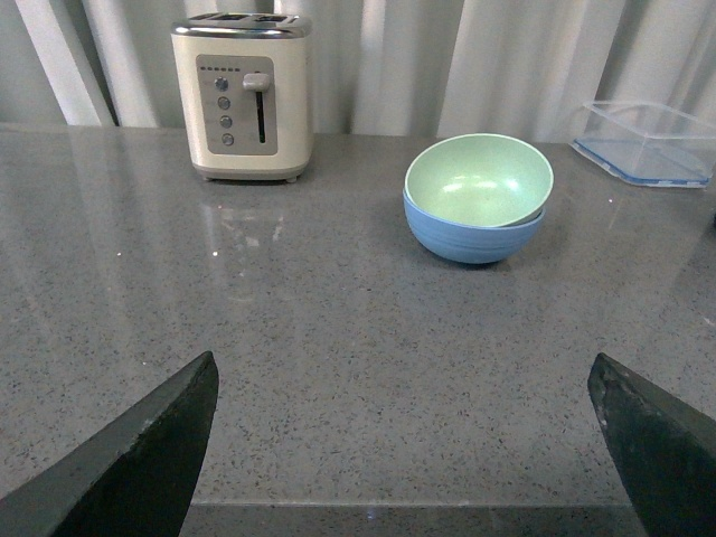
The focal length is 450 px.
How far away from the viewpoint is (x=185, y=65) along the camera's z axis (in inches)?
18.99

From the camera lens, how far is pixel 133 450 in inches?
2.70

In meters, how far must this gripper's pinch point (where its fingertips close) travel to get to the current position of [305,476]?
0.165

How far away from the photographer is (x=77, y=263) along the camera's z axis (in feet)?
1.337

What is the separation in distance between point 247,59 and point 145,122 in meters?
0.379

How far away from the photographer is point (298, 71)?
500mm

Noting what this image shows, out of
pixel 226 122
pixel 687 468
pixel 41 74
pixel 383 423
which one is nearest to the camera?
pixel 687 468

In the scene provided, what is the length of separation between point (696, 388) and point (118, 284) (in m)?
0.452

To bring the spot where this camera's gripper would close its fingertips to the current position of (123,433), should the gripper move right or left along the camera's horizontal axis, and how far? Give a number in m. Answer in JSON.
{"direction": "left", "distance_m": 0.047}

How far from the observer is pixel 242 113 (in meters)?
0.507

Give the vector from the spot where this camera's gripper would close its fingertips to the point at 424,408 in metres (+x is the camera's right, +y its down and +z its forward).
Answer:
(0.033, 0.062, 0.178)

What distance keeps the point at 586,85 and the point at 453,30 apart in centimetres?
24.8

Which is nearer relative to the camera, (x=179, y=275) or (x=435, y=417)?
(x=435, y=417)

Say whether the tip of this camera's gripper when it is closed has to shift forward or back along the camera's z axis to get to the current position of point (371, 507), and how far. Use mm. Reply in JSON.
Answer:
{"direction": "forward", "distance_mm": 124}

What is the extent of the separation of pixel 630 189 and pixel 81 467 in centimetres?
72.0

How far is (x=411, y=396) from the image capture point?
11.30 inches

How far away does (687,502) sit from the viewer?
0.075m

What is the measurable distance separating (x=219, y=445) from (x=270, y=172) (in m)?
0.375

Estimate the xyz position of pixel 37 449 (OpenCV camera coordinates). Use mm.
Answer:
(-177, 96, 244)

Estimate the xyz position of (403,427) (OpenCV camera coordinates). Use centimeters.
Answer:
(2.7, 9.1, 26.7)

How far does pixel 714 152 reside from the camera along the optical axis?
0.621 metres

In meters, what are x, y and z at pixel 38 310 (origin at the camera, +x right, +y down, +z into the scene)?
(-0.251, 0.028, 0.347)

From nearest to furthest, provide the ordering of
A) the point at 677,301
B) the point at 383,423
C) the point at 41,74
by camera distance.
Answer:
the point at 383,423
the point at 677,301
the point at 41,74

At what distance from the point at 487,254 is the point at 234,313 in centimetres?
22.5

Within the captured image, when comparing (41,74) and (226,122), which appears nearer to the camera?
(226,122)

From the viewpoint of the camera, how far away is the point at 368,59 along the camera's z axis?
71.2 centimetres

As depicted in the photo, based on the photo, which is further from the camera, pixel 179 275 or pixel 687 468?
pixel 179 275
